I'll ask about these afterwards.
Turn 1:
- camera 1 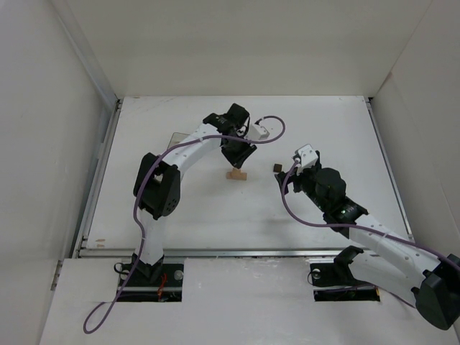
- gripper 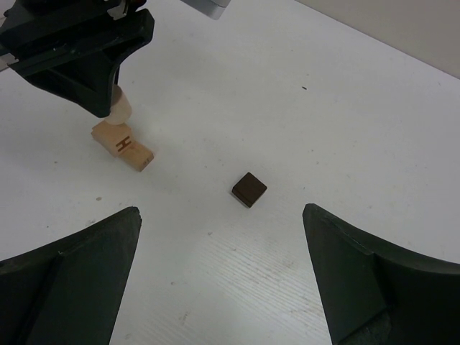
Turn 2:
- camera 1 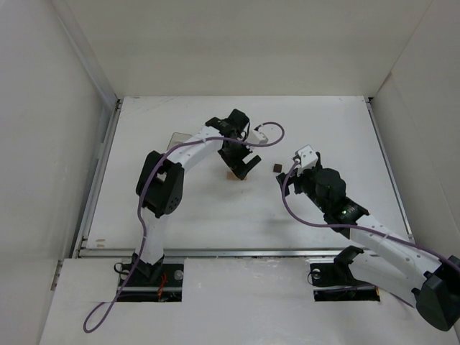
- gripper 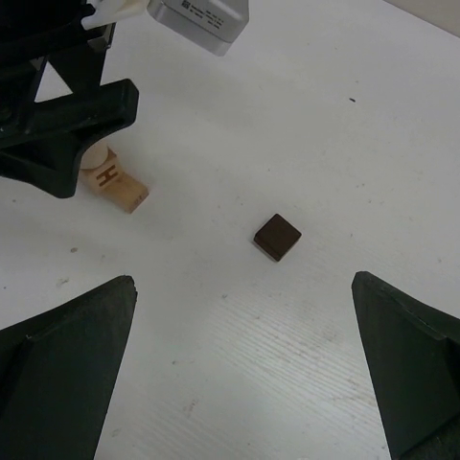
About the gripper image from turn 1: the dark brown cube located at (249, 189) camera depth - 32.8 cm.
